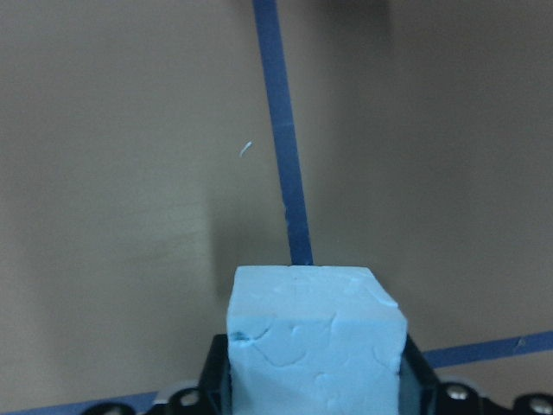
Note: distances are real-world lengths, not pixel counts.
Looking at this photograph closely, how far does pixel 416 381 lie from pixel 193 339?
0.376ft

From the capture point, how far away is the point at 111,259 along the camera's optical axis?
0.188 meters

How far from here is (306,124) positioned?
0.178 metres

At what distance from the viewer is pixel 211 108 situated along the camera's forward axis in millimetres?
175

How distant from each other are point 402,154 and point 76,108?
0.471 ft

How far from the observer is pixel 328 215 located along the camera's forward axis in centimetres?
18.7

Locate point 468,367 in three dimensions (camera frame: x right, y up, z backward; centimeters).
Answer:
(9.4, -8.2, -20.5)

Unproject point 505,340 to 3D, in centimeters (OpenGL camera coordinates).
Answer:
(11.1, -6.7, -20.2)

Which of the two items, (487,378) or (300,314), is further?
(487,378)

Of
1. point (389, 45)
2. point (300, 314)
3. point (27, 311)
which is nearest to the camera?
point (300, 314)

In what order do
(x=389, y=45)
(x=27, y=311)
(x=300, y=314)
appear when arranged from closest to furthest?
1. (x=300, y=314)
2. (x=389, y=45)
3. (x=27, y=311)

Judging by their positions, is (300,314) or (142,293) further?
(142,293)

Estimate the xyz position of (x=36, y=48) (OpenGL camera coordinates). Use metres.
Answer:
(-0.103, 0.065, -0.167)

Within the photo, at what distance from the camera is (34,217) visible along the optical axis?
0.599ft

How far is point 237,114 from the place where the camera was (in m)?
0.176

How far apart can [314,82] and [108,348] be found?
0.160m

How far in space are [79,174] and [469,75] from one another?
0.177 meters

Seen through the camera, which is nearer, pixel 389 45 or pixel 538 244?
pixel 389 45

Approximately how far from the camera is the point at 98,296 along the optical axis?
19.2cm

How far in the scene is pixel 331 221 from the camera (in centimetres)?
18.7

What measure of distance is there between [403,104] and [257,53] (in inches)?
2.65

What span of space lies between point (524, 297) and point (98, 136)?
0.214 meters

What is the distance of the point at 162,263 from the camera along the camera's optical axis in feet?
0.621
